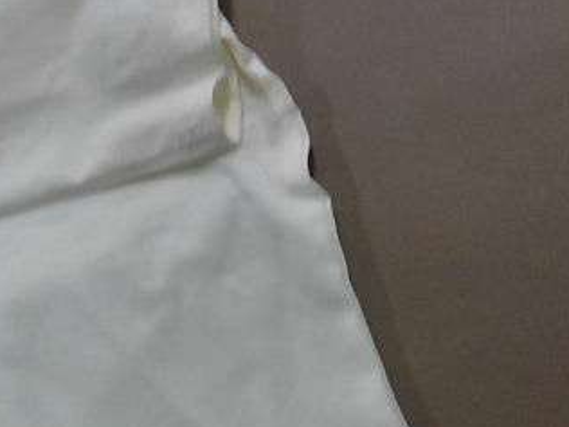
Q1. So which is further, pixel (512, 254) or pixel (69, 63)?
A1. Pixel (69, 63) lies farther out.

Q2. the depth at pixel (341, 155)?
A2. Maybe 0.289 meters.

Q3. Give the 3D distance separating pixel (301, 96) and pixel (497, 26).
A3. That's roughly 0.069 meters.

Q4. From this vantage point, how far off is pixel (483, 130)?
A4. Estimated at 0.276 meters.

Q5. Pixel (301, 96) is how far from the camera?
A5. Roughly 0.297 meters from the viewpoint.

